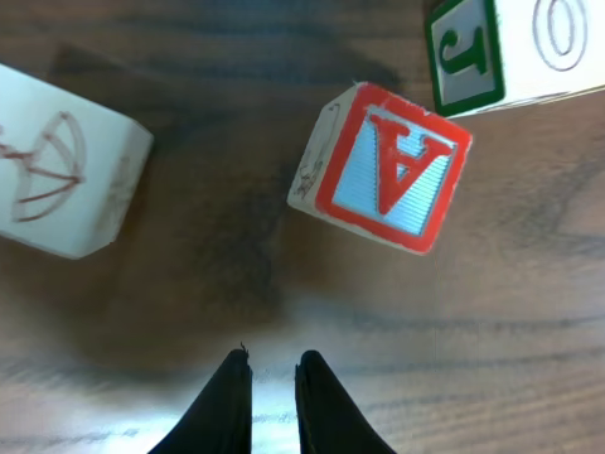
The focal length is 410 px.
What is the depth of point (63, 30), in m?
0.103
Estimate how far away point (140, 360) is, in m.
0.114
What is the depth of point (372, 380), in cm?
12.5
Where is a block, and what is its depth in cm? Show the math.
Position in the image: (42, 157)
Opposite edges: (12, 238), (65, 92)
Apparent span = √((65 − 12)² + (238 − 92)²) = 155 px
True span ≈ 2.9 cm
Distance = focal length × true span ÷ apparent span = 410 × 2.9 ÷ 155 = 7.7 cm
